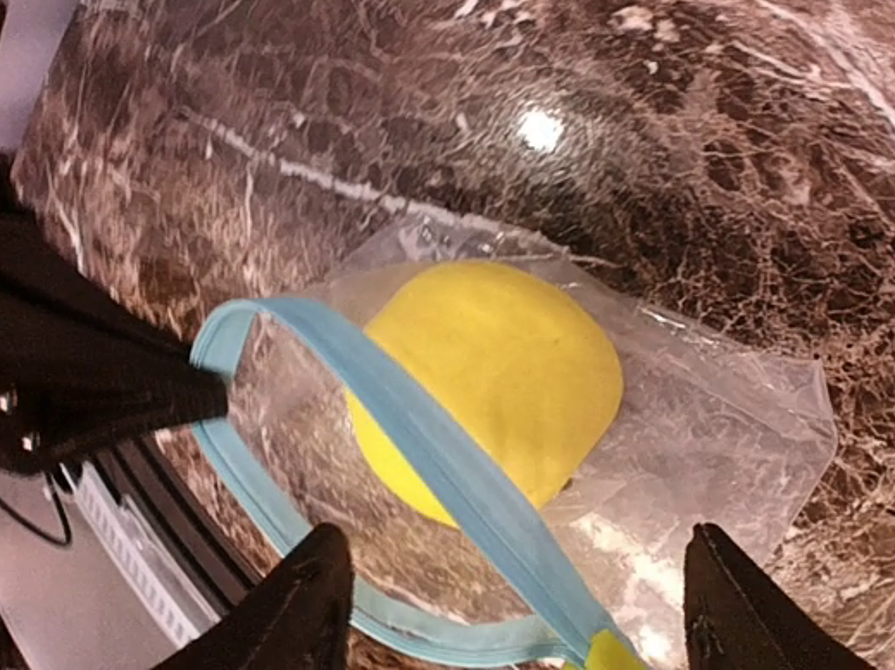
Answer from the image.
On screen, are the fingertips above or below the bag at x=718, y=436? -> below
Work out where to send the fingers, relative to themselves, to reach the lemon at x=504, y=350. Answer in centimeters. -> left 0.4 / up 0.6 / forward 5.6
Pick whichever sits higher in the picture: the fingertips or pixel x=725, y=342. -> pixel x=725, y=342
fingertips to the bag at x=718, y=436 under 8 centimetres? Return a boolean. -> false
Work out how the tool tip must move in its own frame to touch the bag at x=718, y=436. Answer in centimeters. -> right 7.1 / down 5.5 / forward 8.8
